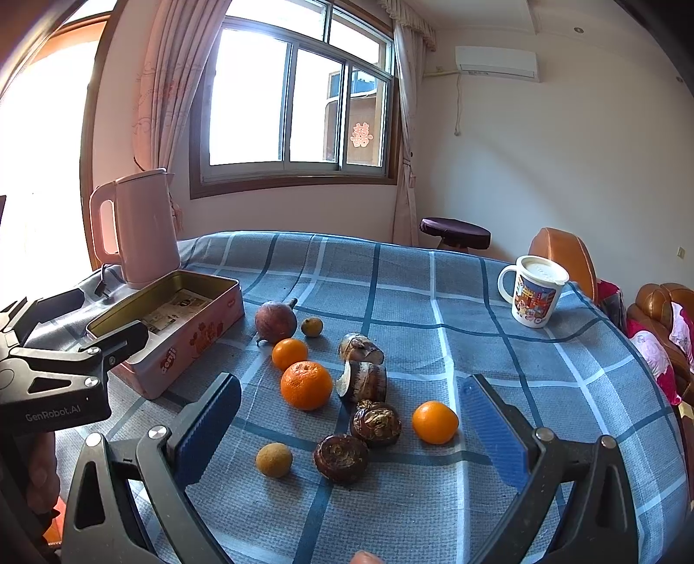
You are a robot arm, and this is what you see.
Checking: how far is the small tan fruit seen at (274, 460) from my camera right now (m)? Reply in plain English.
Relative to the camera, the small tan fruit seen at (274, 460) sits at a depth of 0.158 meters.
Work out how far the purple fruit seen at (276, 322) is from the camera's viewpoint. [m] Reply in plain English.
Judging by eye, the purple fruit seen at (276, 322) is 0.285 meters from the camera.
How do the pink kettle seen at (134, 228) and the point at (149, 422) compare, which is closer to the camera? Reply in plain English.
Out of the pink kettle seen at (134, 228) and the point at (149, 422), closest to the camera is the point at (149, 422).
